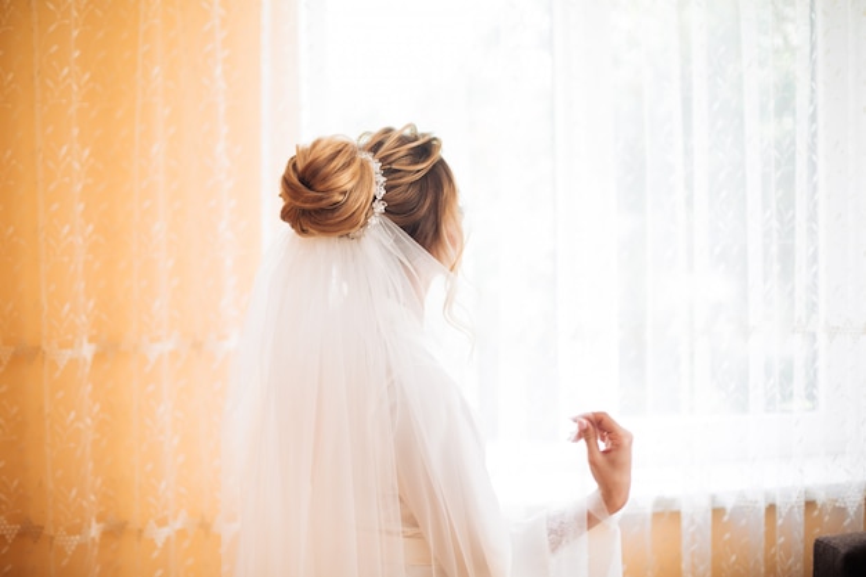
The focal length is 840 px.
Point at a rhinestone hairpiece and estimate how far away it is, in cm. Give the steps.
Position in the image: (376, 194)
Opposite edges: (360, 237), (372, 155)
Span in the image = √((372 - 360)² + (237 - 155)²) = 83 px
Physical span ≈ 10.5 cm
Distance = focal length · physical span / span in the image = 840 · 10.5 / 83 = 106.3 cm
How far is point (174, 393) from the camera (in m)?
1.43
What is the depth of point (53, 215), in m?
1.42
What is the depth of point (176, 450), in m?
1.43
